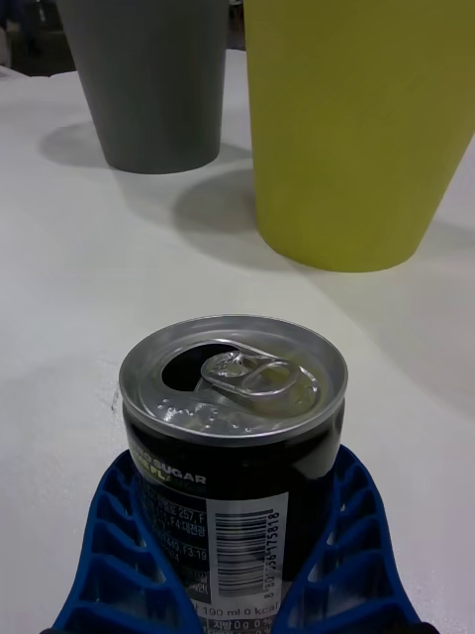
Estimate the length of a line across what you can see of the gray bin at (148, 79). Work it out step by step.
Physical span ≈ 16.0 cm
Edges: (82, 87), (223, 87)
Apparent span = 223 - 82 = 141 px
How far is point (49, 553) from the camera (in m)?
0.166
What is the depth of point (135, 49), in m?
0.378
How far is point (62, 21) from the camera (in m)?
0.394
